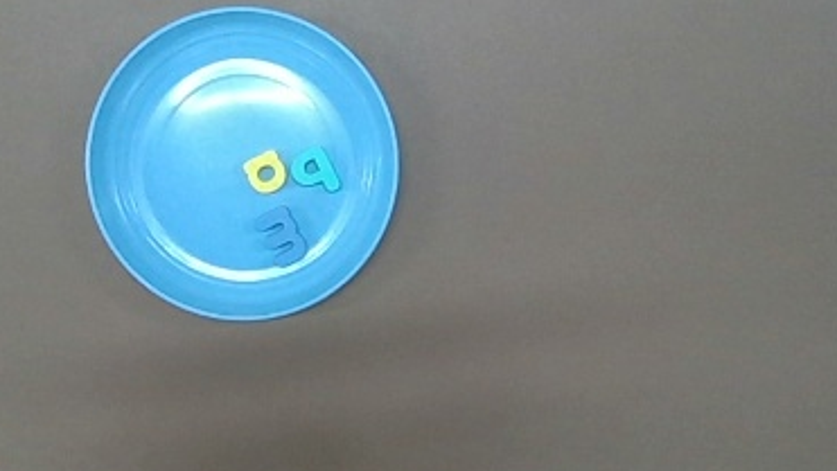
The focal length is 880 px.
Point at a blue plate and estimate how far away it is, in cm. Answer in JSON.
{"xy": [154, 176], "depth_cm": 56.7}
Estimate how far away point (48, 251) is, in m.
0.581
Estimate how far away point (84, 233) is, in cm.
58.0
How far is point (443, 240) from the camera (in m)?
0.578
